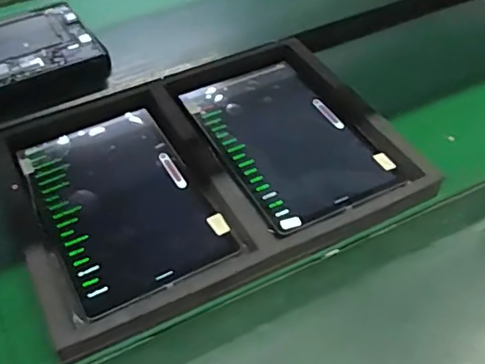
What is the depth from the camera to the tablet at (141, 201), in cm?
57.6
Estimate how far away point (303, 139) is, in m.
0.625
